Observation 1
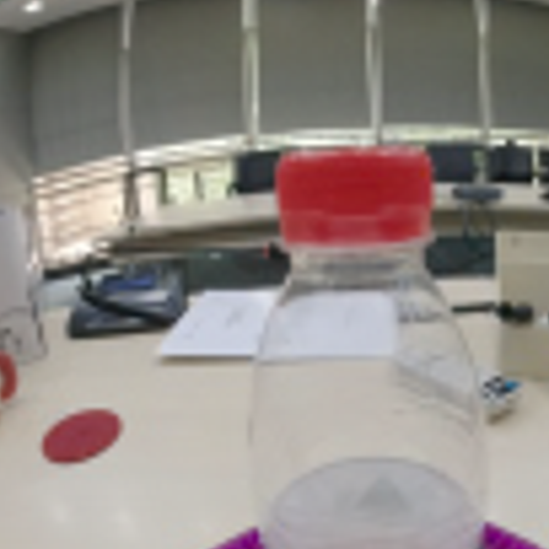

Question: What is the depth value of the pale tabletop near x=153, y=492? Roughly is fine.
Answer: 33 cm

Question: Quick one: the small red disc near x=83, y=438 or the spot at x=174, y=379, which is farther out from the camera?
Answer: The spot at x=174, y=379

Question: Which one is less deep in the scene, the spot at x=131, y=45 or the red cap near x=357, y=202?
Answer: The red cap near x=357, y=202

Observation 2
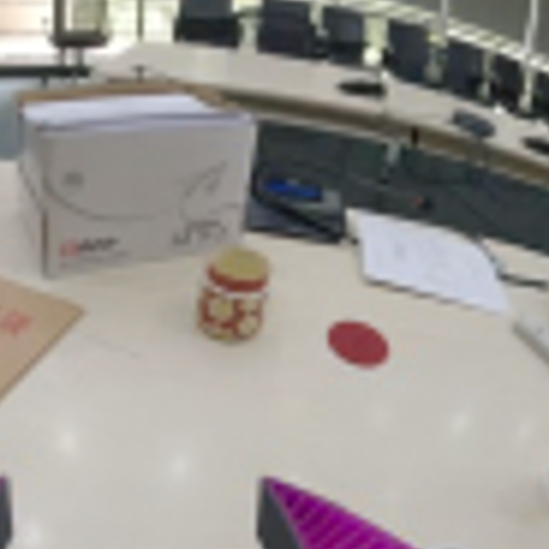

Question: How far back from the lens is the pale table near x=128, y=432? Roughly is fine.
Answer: 50 cm

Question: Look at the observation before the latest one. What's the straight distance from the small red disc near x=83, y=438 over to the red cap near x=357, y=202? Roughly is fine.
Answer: 42 cm

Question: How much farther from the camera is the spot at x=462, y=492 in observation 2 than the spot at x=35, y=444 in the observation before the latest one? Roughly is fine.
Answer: 12 cm

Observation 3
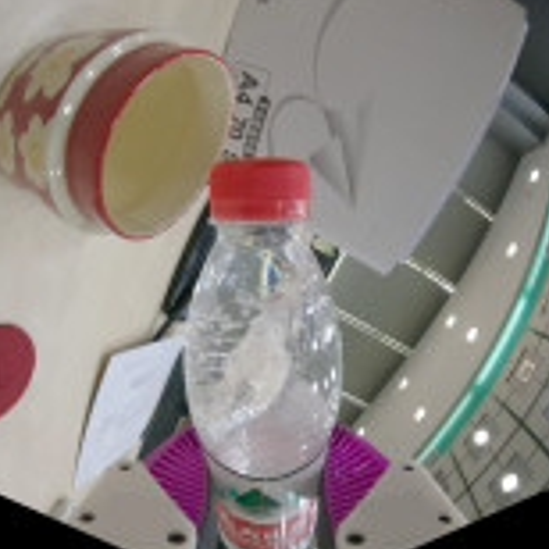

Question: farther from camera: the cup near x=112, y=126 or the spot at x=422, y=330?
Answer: The spot at x=422, y=330

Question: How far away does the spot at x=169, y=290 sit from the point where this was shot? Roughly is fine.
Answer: 39 cm

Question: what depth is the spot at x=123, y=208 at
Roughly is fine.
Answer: 10 cm

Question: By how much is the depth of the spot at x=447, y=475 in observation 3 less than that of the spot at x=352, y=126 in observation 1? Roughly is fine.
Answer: 290 cm

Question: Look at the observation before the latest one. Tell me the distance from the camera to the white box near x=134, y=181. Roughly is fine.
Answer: 67 cm

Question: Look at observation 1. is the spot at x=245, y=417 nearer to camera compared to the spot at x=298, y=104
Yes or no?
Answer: Yes

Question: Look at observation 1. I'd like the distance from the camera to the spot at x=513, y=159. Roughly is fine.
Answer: 458 cm

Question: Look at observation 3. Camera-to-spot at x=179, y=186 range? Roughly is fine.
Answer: 14 cm

